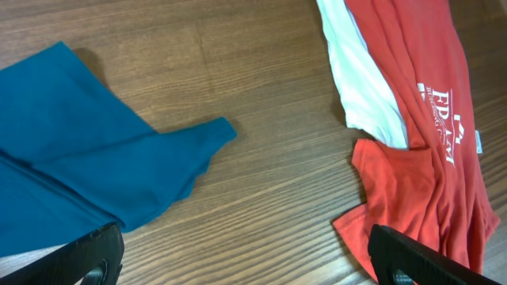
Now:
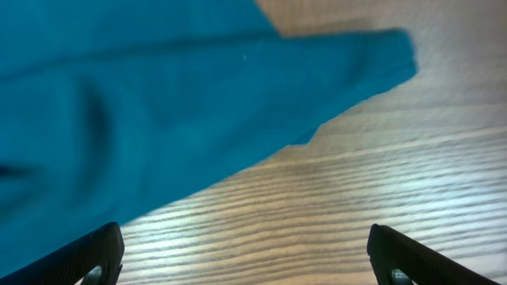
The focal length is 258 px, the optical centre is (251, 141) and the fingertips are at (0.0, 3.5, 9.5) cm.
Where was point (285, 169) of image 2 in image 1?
[179, 226]
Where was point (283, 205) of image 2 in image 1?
[182, 254]
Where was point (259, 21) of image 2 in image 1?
[145, 129]
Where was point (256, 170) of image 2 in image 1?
[158, 231]
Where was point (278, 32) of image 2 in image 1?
[157, 132]
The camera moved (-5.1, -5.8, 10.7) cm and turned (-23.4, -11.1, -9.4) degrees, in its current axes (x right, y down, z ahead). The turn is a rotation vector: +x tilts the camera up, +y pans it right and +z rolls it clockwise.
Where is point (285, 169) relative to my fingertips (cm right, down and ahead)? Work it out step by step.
Same point in image 1: (179, 226)
Lens distortion: small
With the camera's turn undone = (179, 226) rotated by (23.4, 11.1, 9.4) degrees = (229, 109)
Shift in y = 109 - 169 = -60 px
Pixels from centre = 109 - 141 = -32 px
Depth = (focal length · move down - pixels from centre · move ahead) / shift = (258 · (-5.8) - (-32) · 10.7) / (-60) = (-1496.4 - (-342.4)) / (-60) = -1154 / (-60) = 19.2 cm
Right of the camera = (x - centre x) · depth / focal length = (285 - 251) · 19.2 / 258 = 2.5 cm
Down from the camera = (y - centre y) · depth / focal length = (169 - 141) · 19.2 / 258 = 2.1 cm
From the fingertips = (right, down, depth) - fingertips = (2.5, 2.1, 19.2) - (0.0, 3.5, 9.5) = (2.5, -1.4, 9.7) cm
Between the fingers? no
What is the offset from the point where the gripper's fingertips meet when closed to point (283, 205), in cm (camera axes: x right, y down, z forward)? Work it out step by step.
Same point in image 1: (182, 254)
Lens distortion: small
With the camera's turn undone = (182, 254) rotated by (23.4, 11.1, 9.4) degrees = (230, 133)
Shift in y = 133 - 205 = -72 px
Pixels from centre = 133 - 141 = -8 px
Depth = (focal length · move down - pixels from centre · move ahead) / shift = (258 · (-5.8) - (-8) · 10.7) / (-72) = (-1496.4 - (-85.6)) / (-72) = -1410.8 / (-72) = 19.6 cm
Right of the camera = (x - centre x) · depth / focal length = (283 - 251) · 19.6 / 258 = 2.4 cm
Down from the camera = (y - centre y) · depth / focal length = (205 - 141) · 19.6 / 258 = 4.9 cm
From the fingertips = (right, down, depth) - fingertips = (2.4, 4.9, 19.6) - (0.0, 3.5, 9.5) = (2.4, 1.4, 10.1) cm
Between the fingers? no
